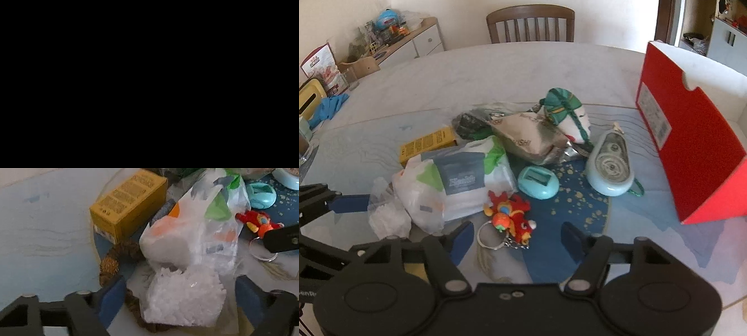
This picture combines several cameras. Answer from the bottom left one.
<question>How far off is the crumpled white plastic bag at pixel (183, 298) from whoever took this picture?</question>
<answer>Its depth is about 14.7 centimeters.</answer>
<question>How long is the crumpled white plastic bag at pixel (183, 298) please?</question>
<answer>5.1 centimeters or so.</answer>
